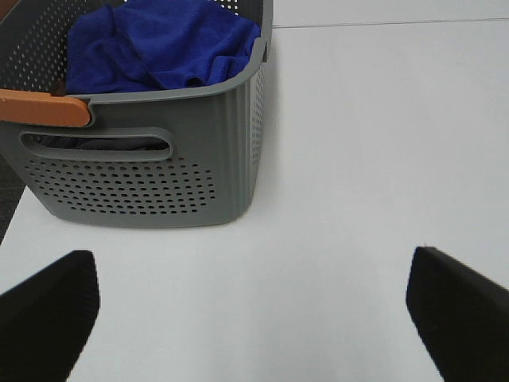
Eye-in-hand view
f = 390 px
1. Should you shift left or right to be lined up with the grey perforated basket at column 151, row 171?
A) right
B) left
B
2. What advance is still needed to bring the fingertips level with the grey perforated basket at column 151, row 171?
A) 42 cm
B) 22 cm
B
